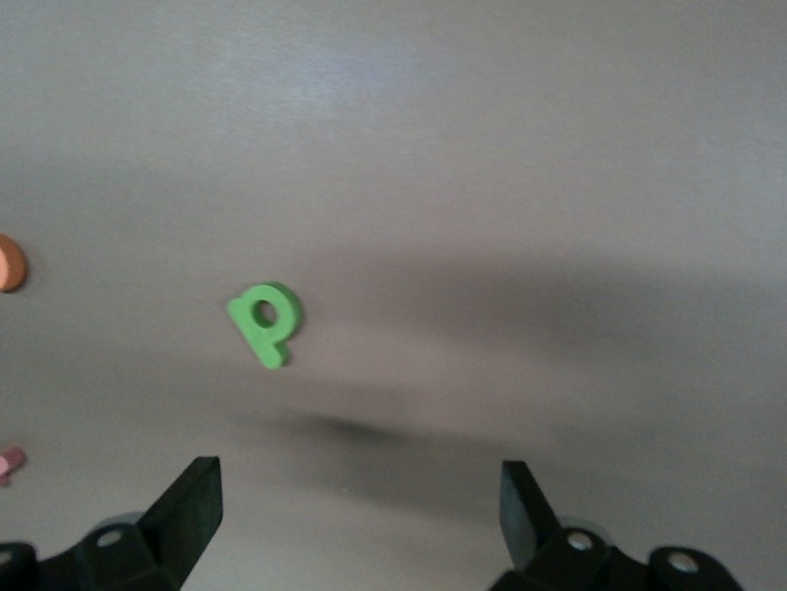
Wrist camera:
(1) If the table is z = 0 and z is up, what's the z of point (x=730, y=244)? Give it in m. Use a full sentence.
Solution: Point (x=730, y=244) is 0.000 metres above the table.
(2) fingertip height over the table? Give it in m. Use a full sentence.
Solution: The fingertips are 0.040 metres off the table.
